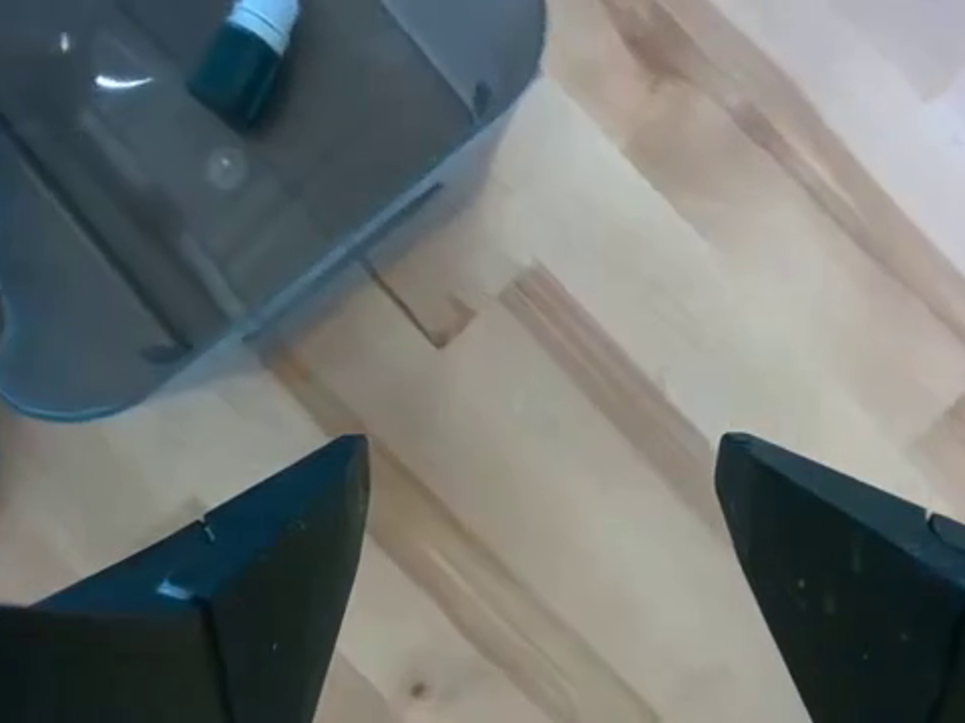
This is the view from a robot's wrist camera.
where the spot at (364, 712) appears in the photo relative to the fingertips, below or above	below
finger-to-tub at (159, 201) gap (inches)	6.8
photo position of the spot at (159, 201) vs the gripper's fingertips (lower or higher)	higher
